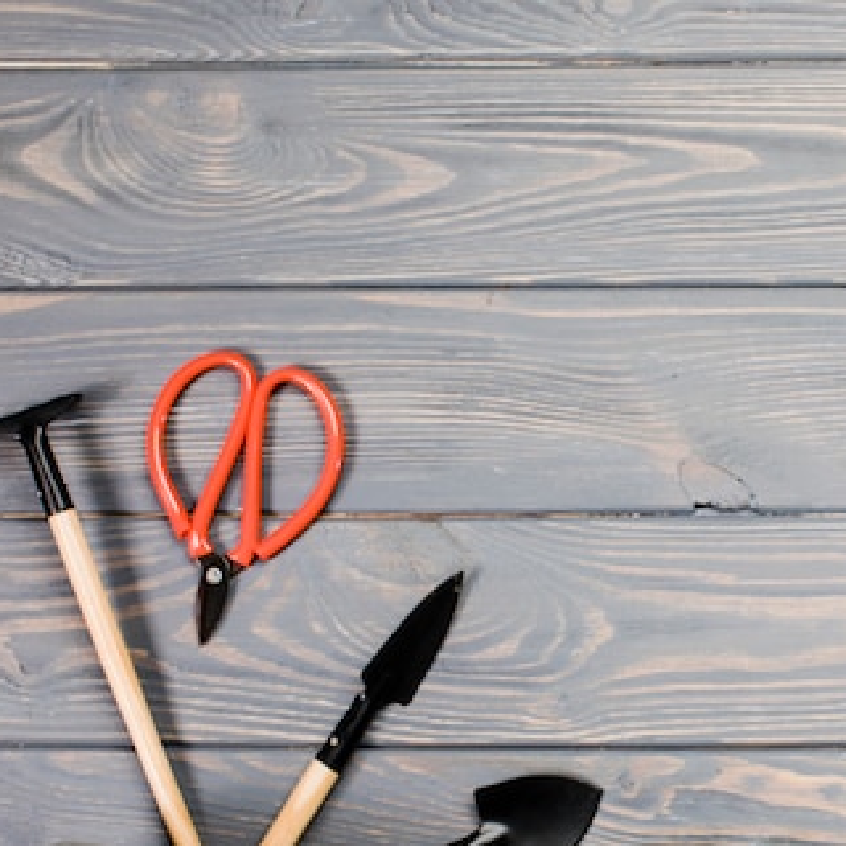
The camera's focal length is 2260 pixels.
How far away does the red-handled scissors at column 249, row 477 sit from the point where this was shot?
[A] 96.8 centimetres
[B] 47.5 centimetres
Answer: [A] 96.8 centimetres
Would the red-handled scissors at column 249, row 477 go between two walls 3 centimetres apart?
[A] Yes
[B] No
Answer: [B] No
Measure longest side of the red-handled scissors at column 249, row 477.
[A] 12.2 centimetres
[B] 6.8 centimetres
Answer: [A] 12.2 centimetres
